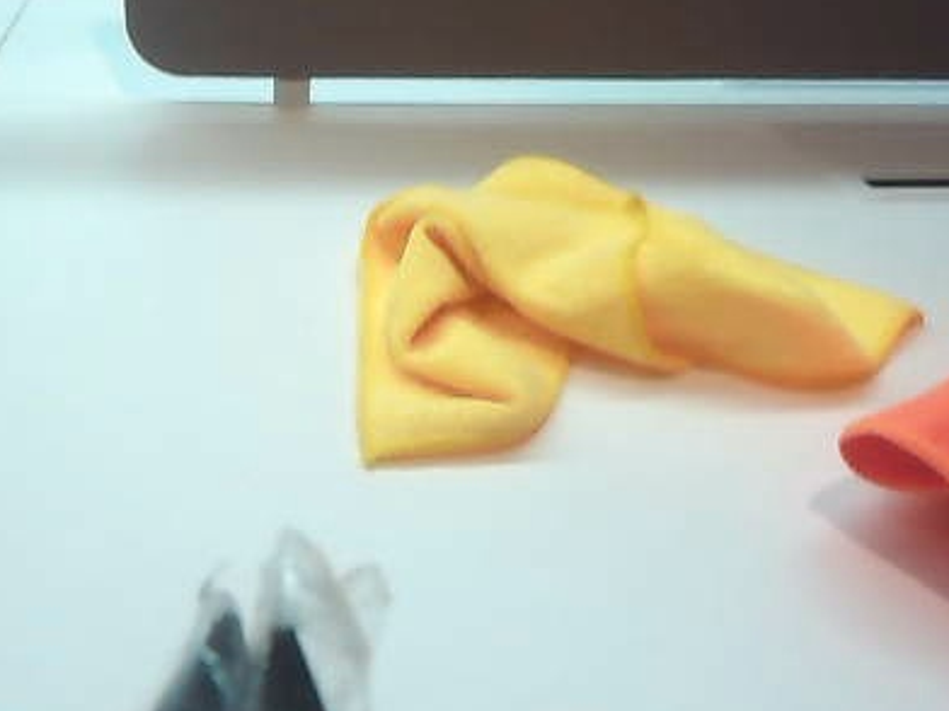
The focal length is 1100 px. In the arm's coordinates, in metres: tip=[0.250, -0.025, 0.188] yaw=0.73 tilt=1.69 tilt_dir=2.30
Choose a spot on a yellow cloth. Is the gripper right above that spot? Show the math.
Yellow cloth: at (499, 279)
Where the gripper would land: below the image
Error right in the image ≈ 0.066 m
Error up in the image ≈ 0.332 m
Image right, in the arm's axes = (cos(yaw), sin(yaw)) = (cos(0.73), sin(0.73)) = (0.745, 0.667)
Image up, in the arm's axes = (-sin(yaw), cos(yaw)) = (-0.667, 0.745)
Move = error right × image right + error up × image up = 0.066 × (0.745, 0.667) + 0.332 × (-0.667, 0.745) = (-0.172, 0.291) m
Goal = tip + move = (0.250, -0.025) + (-0.172, 0.291) = (0.078, 0.266) m
Distance to move = √((-0.172)² + 0.291²) = 0.338 m
Lined up (within 0.02 m)? 0.338 ≥ 0.02, so no
